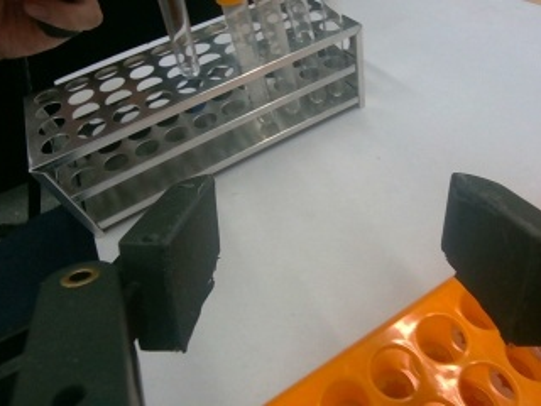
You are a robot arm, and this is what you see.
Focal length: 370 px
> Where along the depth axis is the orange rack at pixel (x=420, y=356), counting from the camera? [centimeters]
13.3 cm
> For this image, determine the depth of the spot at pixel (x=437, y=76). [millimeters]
324 mm
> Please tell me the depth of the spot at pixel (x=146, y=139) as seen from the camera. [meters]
0.281 m
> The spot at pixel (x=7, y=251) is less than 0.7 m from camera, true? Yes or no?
Yes
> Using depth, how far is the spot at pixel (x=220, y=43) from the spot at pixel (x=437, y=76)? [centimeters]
19.5 cm
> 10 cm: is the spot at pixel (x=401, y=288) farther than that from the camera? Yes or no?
Yes
